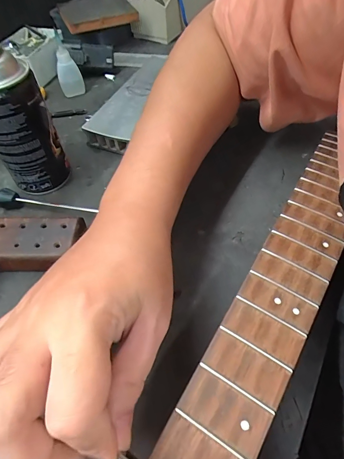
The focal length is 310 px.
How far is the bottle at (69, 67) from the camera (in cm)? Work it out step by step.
Edge pixels: (54, 28), (76, 96)
Physical span ~ 10.6 cm
Span in pixels = sqrt((76 - 54)**2 + (96 - 28)**2) = 71 px
Distance from the camera = focal length * physical span / span in pixels = 310 * 10.6 / 71 = 46.3 cm
